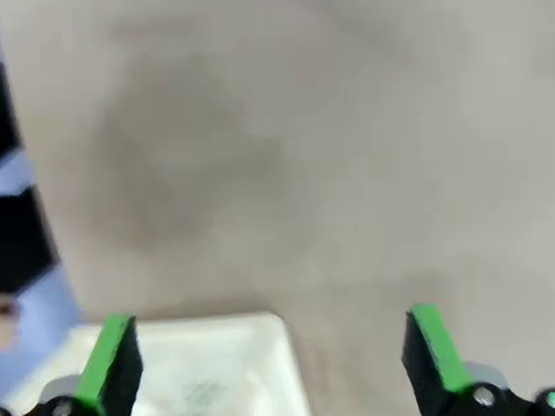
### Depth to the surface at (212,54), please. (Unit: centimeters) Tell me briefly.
Looking through the camera, the surface at (212,54) is about 37.9 centimeters away.

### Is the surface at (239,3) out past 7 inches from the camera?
yes

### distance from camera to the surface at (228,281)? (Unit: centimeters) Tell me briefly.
The surface at (228,281) has a depth from the camera of 44.5 centimeters.

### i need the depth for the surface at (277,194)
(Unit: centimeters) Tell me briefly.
From where the picture was taken, the surface at (277,194) is about 40.7 centimeters away.

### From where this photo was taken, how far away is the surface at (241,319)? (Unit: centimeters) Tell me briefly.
The surface at (241,319) is at a depth of 44.8 centimeters.

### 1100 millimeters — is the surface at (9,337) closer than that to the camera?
yes

